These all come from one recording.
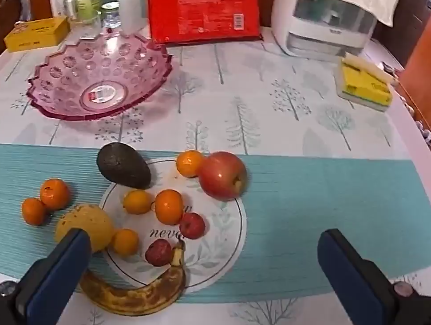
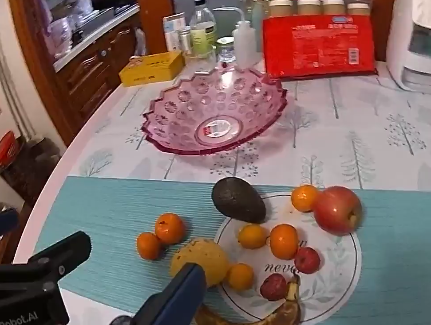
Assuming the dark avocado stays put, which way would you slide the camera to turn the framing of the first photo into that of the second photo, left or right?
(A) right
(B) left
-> (B) left
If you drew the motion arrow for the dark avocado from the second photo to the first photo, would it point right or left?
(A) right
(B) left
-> (B) left
